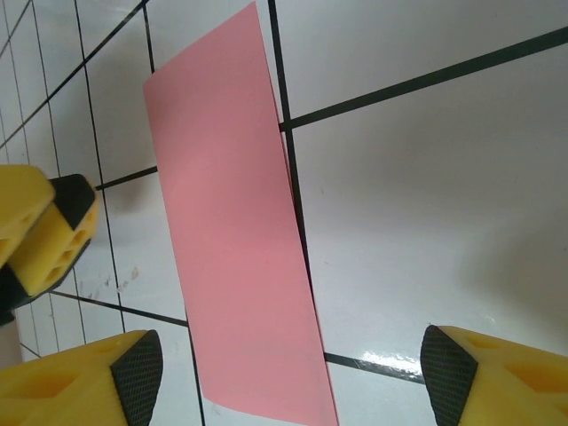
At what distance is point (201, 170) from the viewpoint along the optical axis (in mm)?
193

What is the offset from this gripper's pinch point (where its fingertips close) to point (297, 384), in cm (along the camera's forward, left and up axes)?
(7.0, -0.4, -4.4)

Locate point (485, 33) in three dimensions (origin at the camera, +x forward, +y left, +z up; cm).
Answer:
(9.8, -5.7, 5.2)

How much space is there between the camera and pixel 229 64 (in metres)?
0.168

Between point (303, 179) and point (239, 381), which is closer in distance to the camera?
point (303, 179)

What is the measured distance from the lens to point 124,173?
0.829 ft

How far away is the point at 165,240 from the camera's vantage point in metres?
0.226

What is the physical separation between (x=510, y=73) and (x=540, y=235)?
46mm

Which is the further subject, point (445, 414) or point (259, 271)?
point (259, 271)

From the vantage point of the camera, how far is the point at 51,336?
1.436 ft

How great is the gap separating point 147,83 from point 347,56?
14.4 centimetres

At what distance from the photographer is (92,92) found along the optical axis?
27.4 cm

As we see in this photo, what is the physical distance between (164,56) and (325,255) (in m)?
0.152

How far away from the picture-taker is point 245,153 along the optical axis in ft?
0.552

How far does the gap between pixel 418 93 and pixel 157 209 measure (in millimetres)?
175

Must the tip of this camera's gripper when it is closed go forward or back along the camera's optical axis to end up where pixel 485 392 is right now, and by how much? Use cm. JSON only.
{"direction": "back", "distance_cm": 2.8}

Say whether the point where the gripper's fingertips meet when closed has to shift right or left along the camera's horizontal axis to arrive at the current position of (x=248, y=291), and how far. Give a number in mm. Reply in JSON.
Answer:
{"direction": "left", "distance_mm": 20}

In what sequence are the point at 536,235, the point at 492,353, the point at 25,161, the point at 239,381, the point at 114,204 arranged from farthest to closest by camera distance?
1. the point at 25,161
2. the point at 114,204
3. the point at 239,381
4. the point at 536,235
5. the point at 492,353

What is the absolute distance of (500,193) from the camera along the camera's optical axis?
0.101 metres

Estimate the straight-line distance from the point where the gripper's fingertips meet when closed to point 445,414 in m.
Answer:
0.040

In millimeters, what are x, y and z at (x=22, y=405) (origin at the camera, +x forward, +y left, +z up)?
(59, 44, -32)

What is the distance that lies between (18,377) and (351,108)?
12.1 cm

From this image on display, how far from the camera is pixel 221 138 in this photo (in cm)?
17.8

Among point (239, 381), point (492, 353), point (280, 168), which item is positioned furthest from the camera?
point (239, 381)

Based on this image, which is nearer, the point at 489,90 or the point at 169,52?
the point at 489,90

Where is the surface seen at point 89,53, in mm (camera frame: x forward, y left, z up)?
(270, 151, 127)
